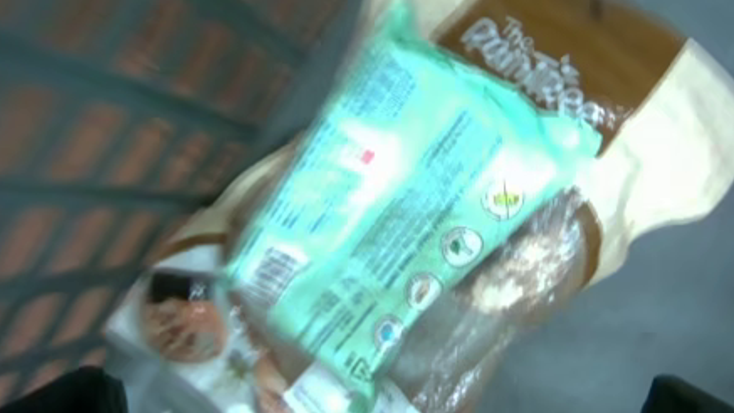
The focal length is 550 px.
Q1. Please determine whether the spot at pixel (145, 380) is closer to the camera than the spot at pixel (432, 284).
Options: No | Yes
A1. No

Q2. Depth of the spot at pixel (635, 155) from the viewer?
Options: 58 centimeters | 32 centimeters | 18 centimeters
A2. 18 centimeters

Q3. Find the distance between the spot at pixel (219, 371) and the camera.
Options: 11 centimeters | 23 centimeters | 46 centimeters | 6 centimeters
A3. 23 centimeters

